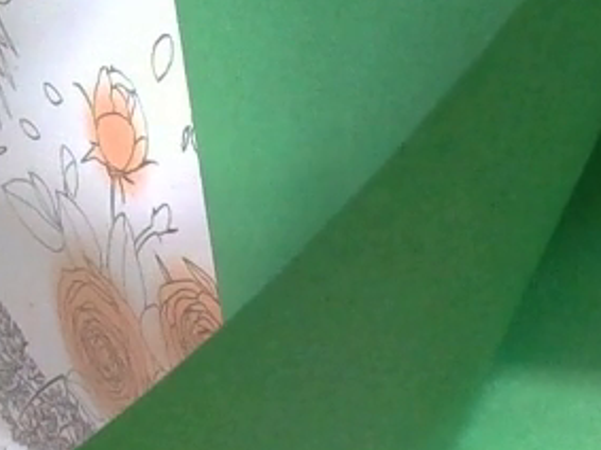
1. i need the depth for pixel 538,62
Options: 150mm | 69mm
69mm
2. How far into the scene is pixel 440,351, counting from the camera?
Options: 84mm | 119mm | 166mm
84mm
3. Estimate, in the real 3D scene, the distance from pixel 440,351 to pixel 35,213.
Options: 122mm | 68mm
122mm
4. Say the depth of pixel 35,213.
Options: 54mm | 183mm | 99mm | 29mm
183mm
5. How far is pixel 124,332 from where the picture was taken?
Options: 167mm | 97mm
167mm
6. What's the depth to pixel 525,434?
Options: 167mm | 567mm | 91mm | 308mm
91mm
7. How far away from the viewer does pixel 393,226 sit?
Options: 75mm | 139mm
75mm
